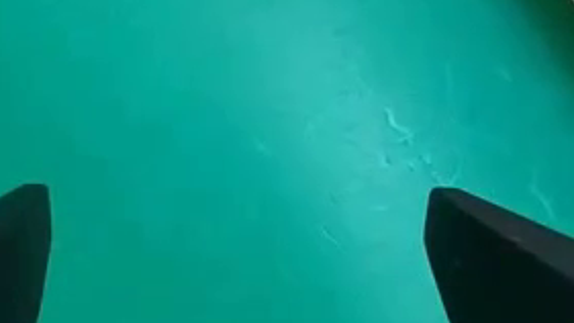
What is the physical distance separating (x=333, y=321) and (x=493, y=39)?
17.4 cm

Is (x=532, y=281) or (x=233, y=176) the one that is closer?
(x=532, y=281)

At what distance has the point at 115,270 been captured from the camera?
34.8cm

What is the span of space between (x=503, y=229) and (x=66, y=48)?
32.2 centimetres

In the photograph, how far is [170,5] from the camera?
37.2 cm

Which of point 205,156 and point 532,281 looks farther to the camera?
point 205,156

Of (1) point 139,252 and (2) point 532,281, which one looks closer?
(2) point 532,281

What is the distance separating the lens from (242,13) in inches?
14.70

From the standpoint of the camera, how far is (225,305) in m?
0.35

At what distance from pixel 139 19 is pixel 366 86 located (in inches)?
5.26

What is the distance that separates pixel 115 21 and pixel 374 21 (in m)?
0.15

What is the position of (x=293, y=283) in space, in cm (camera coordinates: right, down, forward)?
(0.1, 6.2, 35.2)

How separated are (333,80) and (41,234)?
0.28 metres

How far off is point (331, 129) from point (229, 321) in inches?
4.51

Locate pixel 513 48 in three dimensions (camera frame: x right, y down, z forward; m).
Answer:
(0.121, -0.063, 0.378)

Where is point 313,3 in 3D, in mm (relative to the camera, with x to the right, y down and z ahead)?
(14, -90, 377)

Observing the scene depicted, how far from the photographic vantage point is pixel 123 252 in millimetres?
350

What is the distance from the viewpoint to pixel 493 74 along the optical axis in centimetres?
37.5

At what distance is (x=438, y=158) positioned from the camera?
0.37 m

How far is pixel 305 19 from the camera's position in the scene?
1.230ft

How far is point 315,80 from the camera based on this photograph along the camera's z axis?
370 millimetres
